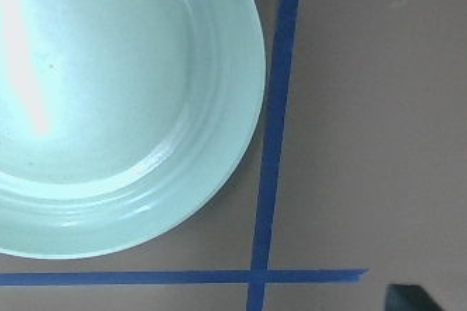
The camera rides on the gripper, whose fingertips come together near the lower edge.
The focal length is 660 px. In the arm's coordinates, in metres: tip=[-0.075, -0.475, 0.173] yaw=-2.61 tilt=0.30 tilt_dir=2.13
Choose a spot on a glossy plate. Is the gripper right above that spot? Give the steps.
Glossy plate: pixel (44, 47)
Spot straight below the gripper: (164, 51)
Gap right in the image ~ -0.056 m
Gap up in the image ~ 0.004 m
Image right, in the arm's axes = (cos(yaw), sin(yaw)) = (cos(-2.61), sin(-2.61)) = (-0.862, -0.507)
Image up, in the arm's axes = (-sin(yaw), cos(yaw)) = (0.507, -0.862)
Move = gap right * image right + gap up * image up = -0.056 * (-0.862, -0.507) + 0.004 * (0.507, -0.862) = (0.050, 0.025) m
Target = tip + move = (-0.075, -0.475) + (0.050, 0.025) = (-0.025, -0.450) m
Distance to move = sqrt(0.050**2 + 0.025**2) = 0.056 m
Lined up (within 0.02 m)? 0.056 >= 0.02, so no
